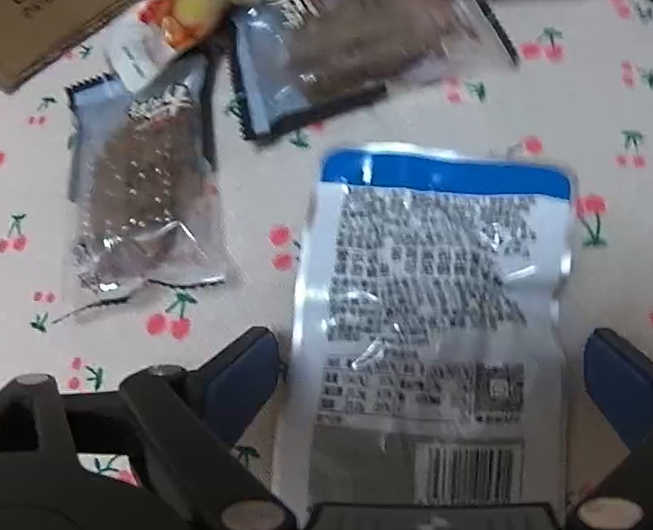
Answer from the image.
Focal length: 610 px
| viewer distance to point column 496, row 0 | 19.3 centimeters. |
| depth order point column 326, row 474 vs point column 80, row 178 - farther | Point column 80, row 178. |
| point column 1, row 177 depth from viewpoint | 20.5 centimeters. |
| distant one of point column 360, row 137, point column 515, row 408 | Point column 360, row 137. |
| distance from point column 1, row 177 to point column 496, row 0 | 19.4 centimeters. |
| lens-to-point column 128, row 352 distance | 17.2 centimeters. |
